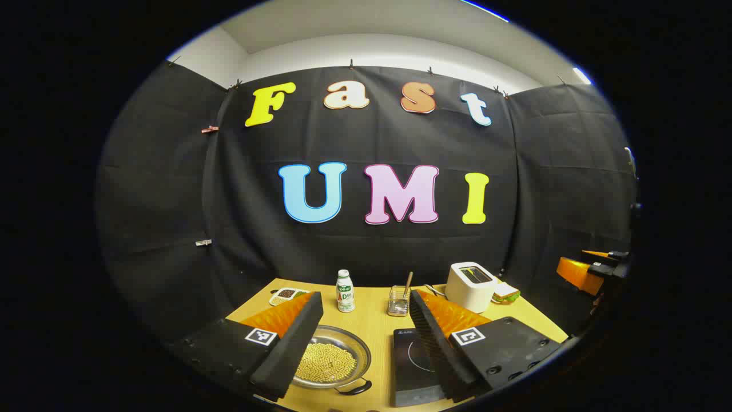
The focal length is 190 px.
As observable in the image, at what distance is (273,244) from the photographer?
83.7 centimetres

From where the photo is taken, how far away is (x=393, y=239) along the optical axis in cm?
85.6

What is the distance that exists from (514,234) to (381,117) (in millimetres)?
1091

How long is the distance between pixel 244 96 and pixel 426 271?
1636 millimetres

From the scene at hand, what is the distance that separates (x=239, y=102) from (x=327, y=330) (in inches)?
57.30

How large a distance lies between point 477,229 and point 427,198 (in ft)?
1.140

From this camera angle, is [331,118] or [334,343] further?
[331,118]

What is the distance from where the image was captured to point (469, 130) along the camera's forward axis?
0.819 meters

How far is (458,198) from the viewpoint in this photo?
834mm

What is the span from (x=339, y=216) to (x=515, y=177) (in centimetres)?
107.1

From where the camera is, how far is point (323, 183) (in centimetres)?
84.3

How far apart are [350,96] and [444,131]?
54.5 cm

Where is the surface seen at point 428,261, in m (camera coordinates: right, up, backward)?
(0.311, -0.297, -0.841)

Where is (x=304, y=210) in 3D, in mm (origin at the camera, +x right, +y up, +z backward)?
(-293, -9, -843)

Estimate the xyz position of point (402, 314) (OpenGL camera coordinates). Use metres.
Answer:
(0.134, -0.429, -0.548)

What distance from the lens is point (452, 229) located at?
835 mm

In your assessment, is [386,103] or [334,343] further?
[386,103]

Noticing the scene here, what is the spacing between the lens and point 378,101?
821 millimetres

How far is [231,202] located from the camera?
2.687 ft

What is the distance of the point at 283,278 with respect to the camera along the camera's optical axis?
0.839 m
